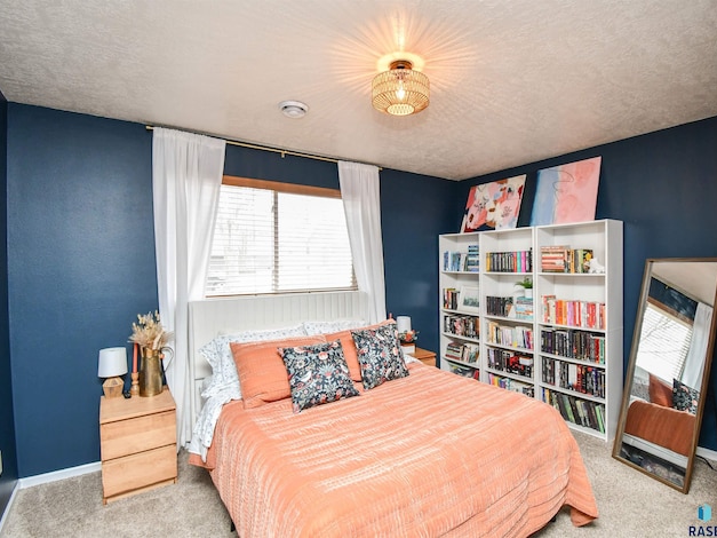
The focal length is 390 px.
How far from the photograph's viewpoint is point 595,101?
8.33 feet

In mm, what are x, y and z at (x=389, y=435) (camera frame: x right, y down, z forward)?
(156, 841, 1950)

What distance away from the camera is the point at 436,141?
3323 millimetres

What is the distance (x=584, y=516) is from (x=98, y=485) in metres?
3.02

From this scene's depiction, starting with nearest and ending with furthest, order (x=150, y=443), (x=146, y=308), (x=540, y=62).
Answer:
(x=540, y=62) → (x=150, y=443) → (x=146, y=308)

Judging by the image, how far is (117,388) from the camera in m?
2.71

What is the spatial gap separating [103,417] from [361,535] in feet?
6.11

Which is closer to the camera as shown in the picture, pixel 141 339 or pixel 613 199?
pixel 141 339

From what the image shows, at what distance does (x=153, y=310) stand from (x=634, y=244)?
4015 mm

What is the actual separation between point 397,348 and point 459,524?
1440 mm

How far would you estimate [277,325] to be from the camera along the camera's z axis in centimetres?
334

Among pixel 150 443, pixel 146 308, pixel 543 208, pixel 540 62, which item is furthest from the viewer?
pixel 543 208

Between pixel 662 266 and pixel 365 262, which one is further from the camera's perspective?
pixel 365 262

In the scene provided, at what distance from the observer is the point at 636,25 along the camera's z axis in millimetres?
1742

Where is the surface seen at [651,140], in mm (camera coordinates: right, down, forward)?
(2415, -1062, 3193)

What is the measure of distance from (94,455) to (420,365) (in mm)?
2527

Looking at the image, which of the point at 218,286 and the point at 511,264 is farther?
the point at 511,264

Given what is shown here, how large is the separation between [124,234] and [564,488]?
3320 mm

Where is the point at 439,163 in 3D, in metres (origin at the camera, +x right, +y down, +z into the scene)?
(0.85, -1.11, 4.04)

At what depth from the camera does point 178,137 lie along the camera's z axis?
9.87ft

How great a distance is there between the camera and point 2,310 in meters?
2.40

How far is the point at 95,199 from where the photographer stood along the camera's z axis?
279 centimetres

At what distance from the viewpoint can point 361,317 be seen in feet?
12.6
